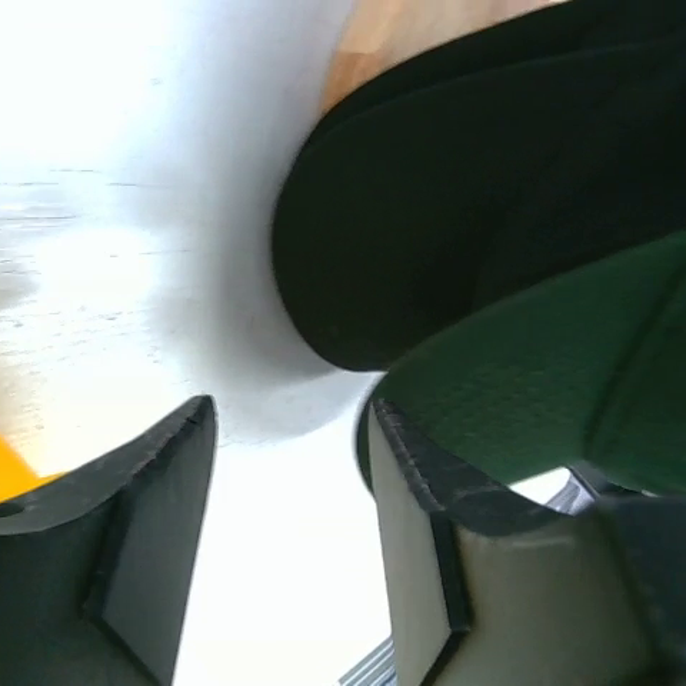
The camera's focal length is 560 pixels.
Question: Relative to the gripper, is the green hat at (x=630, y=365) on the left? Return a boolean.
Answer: false

